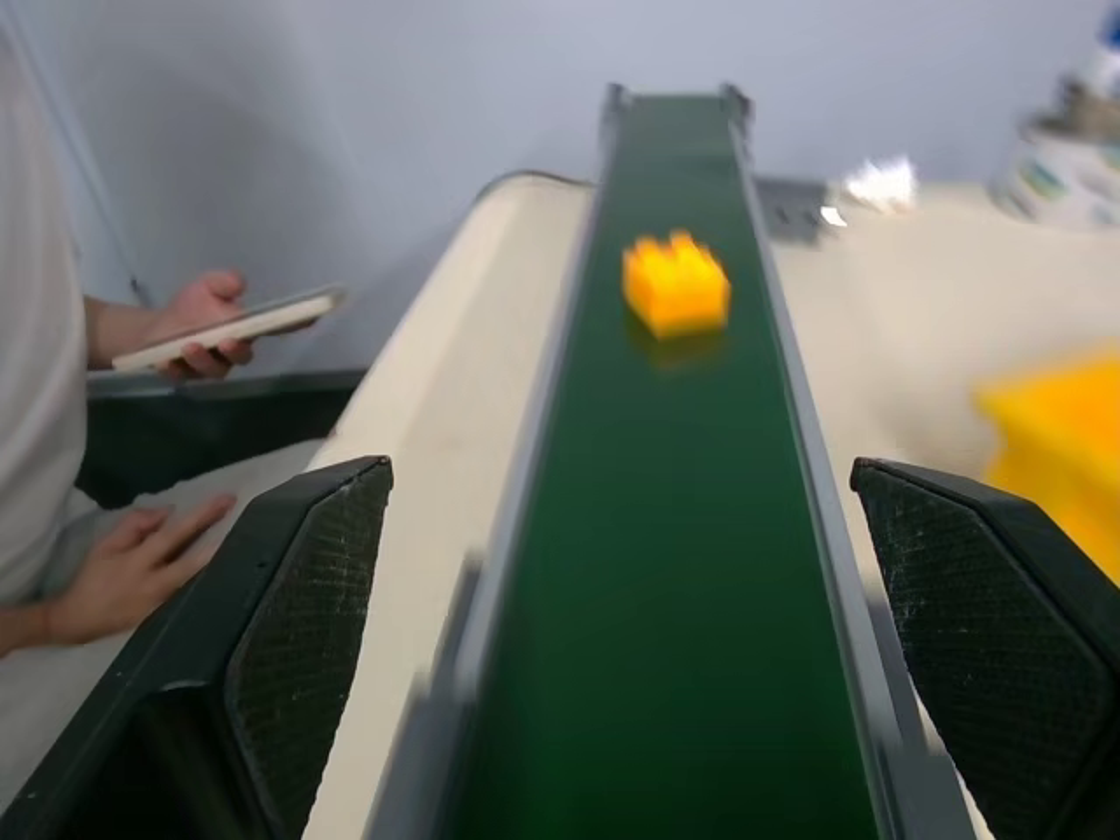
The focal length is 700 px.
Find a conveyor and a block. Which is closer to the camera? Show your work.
Conveyor: pixel (674, 580), depth ≈ 15.8 cm
Block: pixel (678, 286), depth ≈ 24.7 cm
Comparison: 15.8 < 24.7
Closer: conveyor
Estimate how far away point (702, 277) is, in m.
0.249
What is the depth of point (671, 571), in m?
0.160
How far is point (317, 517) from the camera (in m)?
0.077
